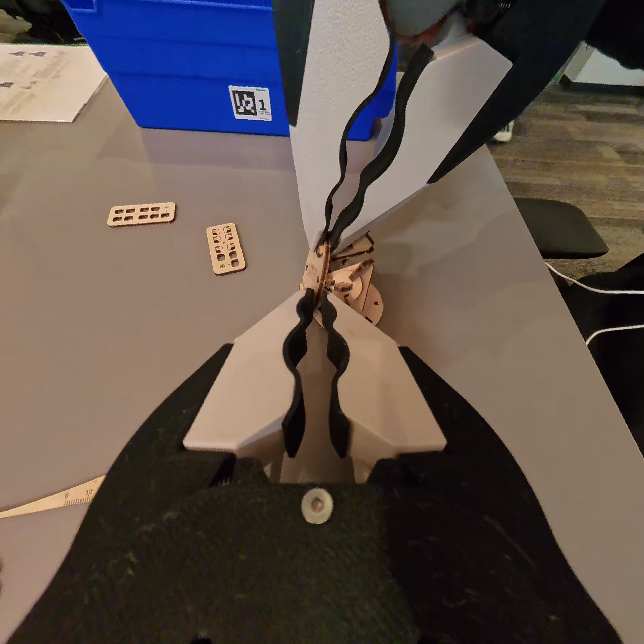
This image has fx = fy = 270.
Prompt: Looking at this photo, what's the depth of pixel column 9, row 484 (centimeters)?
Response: That's 14.0 centimeters.

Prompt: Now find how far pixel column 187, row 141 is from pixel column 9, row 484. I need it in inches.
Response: The distance is about 13.0 inches.

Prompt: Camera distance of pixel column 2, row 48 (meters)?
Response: Around 0.393 meters.

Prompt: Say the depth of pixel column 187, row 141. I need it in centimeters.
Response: Its depth is about 30.3 centimeters.

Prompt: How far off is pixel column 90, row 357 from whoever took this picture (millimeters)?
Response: I'd estimate 176 millimeters.

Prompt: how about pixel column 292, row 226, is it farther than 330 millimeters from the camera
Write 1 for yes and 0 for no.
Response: 0

